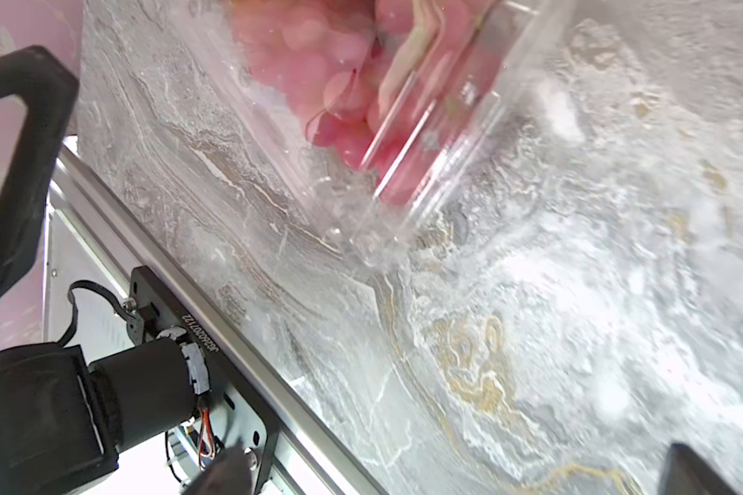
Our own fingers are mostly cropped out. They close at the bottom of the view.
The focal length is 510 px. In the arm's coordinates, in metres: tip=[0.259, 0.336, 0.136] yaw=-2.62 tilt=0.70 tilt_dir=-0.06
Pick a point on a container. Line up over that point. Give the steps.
Container: pixel (368, 68)
Spot straight below the gripper: (638, 299)
Error right in the image ~ -0.097 m
Error up in the image ~ 0.082 m
Image right, in the arm's axes = (cos(yaw), sin(yaw)) = (cos(-2.62), sin(-2.62)) = (-0.867, -0.498)
Image up, in the arm's axes = (-sin(yaw), cos(yaw)) = (0.498, -0.867)
Move = error right * image right + error up * image up = -0.097 * (-0.867, -0.498) + 0.082 * (0.498, -0.867) = (0.125, -0.023) m
New position = tip + move = (0.259, 0.336) + (0.125, -0.023) = (0.384, 0.313) m
Length of the move = sqrt(0.125**2 + (-0.023)**2) = 0.127 m
Lined up already (within 0.02 m)? 0.127 >= 0.02, so no
